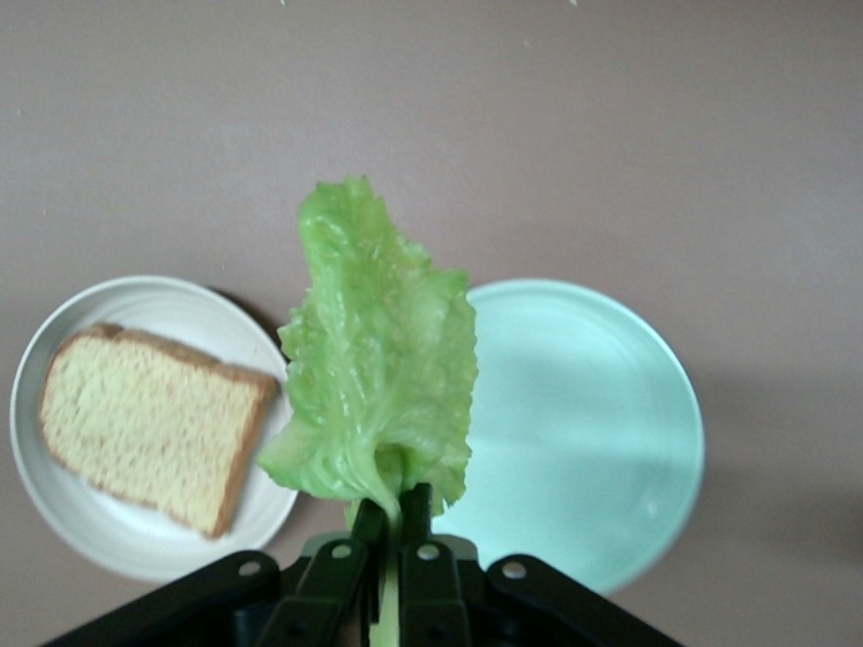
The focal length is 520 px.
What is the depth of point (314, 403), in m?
0.15
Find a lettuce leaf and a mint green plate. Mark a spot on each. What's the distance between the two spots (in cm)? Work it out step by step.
Lettuce leaf: at (379, 343), depth ≈ 14.0 cm
Mint green plate: at (585, 468), depth ≈ 32.8 cm
Gap across the image ≈ 13.9 cm
Depth gap = 32.8 − 14.0 = 18.8 cm
Distance = √(gap across the image² + depth gap²) = √(13.9² + 18.8²) = 23.4 cm
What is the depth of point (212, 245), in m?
0.34
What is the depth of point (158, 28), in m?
0.33
